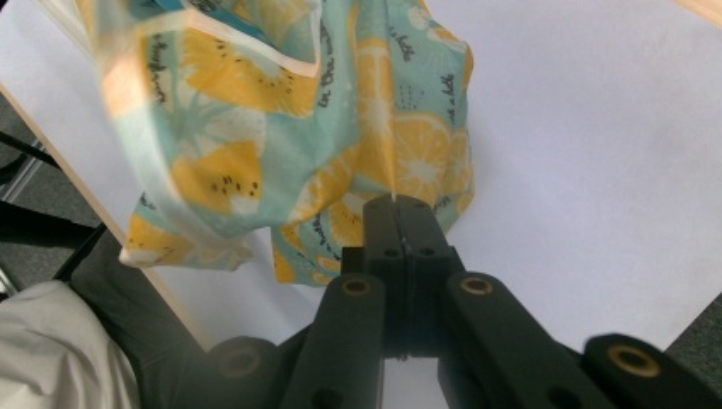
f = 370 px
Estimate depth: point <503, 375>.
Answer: approximately 2.0 inches
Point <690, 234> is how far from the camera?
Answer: approximately 11.4 inches
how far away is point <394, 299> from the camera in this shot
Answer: approximately 3.3 inches
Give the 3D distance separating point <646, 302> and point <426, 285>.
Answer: approximately 12.0 inches
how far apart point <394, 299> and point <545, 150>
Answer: approximately 11.5 inches
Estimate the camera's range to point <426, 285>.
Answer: approximately 3.3 inches
